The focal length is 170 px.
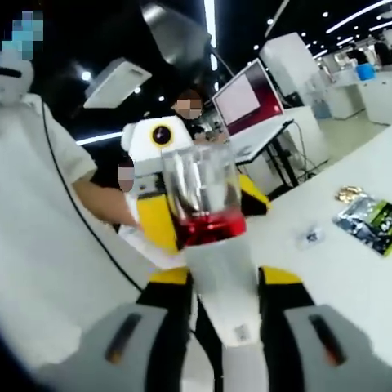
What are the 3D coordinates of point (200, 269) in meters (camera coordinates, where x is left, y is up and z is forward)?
(-0.001, -0.041, 0.089)

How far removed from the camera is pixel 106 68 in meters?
1.72

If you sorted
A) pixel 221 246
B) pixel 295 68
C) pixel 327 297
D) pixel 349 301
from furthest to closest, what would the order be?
pixel 295 68, pixel 327 297, pixel 349 301, pixel 221 246

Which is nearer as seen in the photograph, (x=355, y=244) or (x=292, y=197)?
(x=355, y=244)

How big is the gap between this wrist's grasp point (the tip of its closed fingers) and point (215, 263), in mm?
48

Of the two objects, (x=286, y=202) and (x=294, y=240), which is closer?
(x=294, y=240)

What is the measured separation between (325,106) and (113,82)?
172.34 inches

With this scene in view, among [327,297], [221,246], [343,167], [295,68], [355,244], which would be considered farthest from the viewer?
[295,68]

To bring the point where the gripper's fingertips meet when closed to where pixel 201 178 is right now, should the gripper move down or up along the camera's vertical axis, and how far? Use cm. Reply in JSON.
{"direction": "up", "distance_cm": 6.1}

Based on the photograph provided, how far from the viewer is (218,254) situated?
0.09 meters

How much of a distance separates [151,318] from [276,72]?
17.941ft

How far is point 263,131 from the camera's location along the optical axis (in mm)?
508

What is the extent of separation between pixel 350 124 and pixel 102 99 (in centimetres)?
448.5

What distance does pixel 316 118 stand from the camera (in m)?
3.30

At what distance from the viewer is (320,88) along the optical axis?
2.52 metres

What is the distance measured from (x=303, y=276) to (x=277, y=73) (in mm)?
5334

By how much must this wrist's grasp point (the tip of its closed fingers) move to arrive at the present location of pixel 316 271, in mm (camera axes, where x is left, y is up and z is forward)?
(-169, -83, 96)

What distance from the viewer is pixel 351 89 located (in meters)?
1.90

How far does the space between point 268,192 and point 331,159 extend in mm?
1016

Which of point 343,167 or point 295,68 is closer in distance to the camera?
point 343,167

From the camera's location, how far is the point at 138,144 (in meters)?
0.18

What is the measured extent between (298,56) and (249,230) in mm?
5103

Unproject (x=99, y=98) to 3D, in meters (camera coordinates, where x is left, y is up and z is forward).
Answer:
(1.657, 1.548, 2.157)

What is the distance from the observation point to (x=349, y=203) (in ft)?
0.87

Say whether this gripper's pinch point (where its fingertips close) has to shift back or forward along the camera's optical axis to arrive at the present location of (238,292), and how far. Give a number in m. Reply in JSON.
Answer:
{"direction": "back", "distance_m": 0.038}

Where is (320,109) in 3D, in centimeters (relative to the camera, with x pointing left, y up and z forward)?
(-294.8, 216.5, 295.6)

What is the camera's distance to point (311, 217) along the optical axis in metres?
0.33
